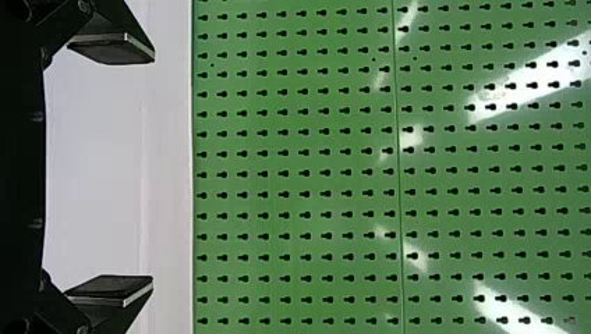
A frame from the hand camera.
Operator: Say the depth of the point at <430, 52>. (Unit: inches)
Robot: 29.6 inches
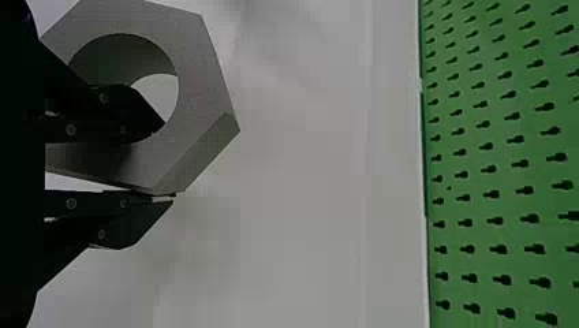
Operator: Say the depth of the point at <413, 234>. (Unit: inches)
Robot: 23.5 inches
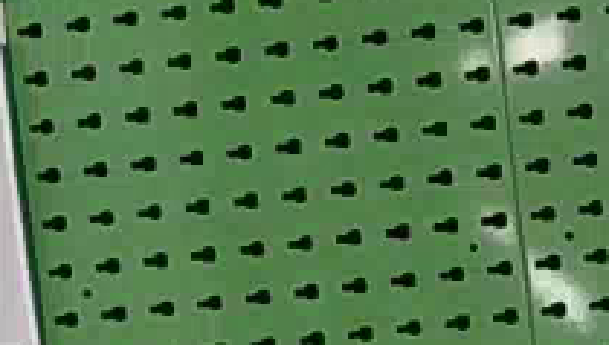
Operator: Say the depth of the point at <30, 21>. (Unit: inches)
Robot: 22.3 inches
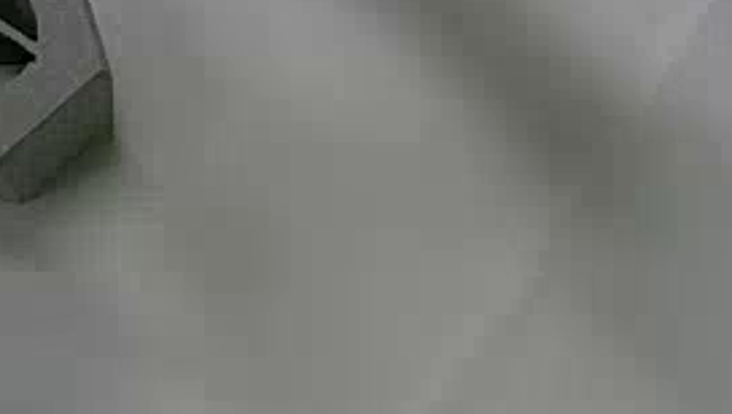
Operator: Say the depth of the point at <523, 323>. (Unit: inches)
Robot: 11.9 inches
